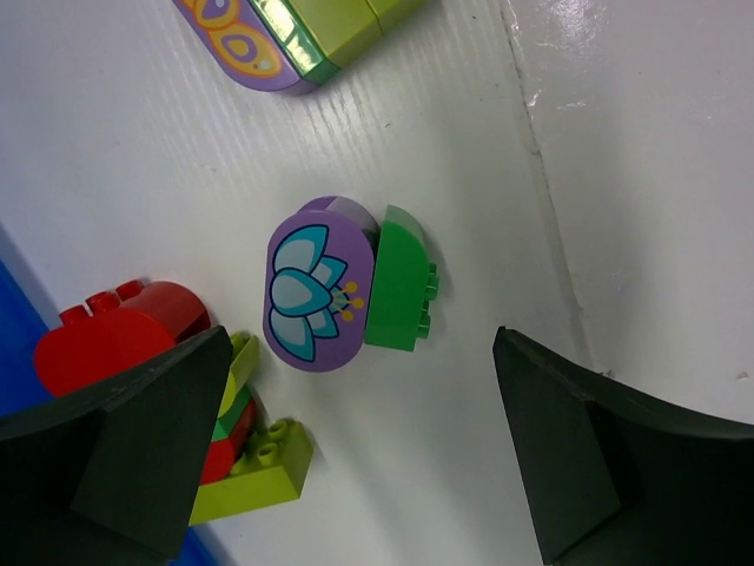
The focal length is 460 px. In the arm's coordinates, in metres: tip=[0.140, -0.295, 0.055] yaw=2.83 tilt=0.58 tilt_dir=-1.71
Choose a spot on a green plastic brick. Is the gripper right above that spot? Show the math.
Green plastic brick: pixel (407, 282)
Spot straight below the gripper: (369, 317)
Gap right in the picture ≈ 0.014 m
Gap up in the picture ≈ 0.013 m
Picture right, in the arm's axes = (cos(yaw), sin(yaw)) = (cos(2.83), sin(2.83)) = (-0.952, 0.307)
Picture up, in the arm's axes = (-sin(yaw), cos(yaw)) = (-0.307, -0.952)
Move = gap right * picture right + gap up * picture up = 0.014 * (-0.952, 0.307) + 0.013 * (-0.307, -0.952) = (-0.017, -0.008) m
Goal = tip + move = (0.140, -0.295) + (-0.017, -0.008) = (0.123, -0.303) m
Length of the move = sqrt((-0.017)^2 + (-0.008)^2) = 0.019 m
Lined up (within 0.02 m)? 0.019 < 0.02, so yes
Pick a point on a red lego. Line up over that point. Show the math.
Red lego: pixel (137, 321)
Spot straight below the gripper: (369, 317)
Gap right in the picture ≈ -0.090 m
Gap up in the picture ≈ -0.004 m
Picture right, in the arm's axes = (cos(yaw), sin(yaw)) = (cos(2.83), sin(2.83)) = (-0.952, 0.307)
Picture up, in the arm's axes = (-sin(yaw), cos(yaw)) = (-0.307, -0.952)
Move = gap right * picture right + gap up * picture up = -0.090 * (-0.952, 0.307) + (-0.004) * (-0.307, -0.952) = (0.087, -0.024) m
Goal = tip + move = (0.140, -0.295) + (0.087, -0.024) = (0.227, -0.319) m
Length of the move = sqrt(0.087^2 + (-0.024)^2) = 0.090 m
Lined up before moving (within 0.02 m)? 0.090 >= 0.02, so no
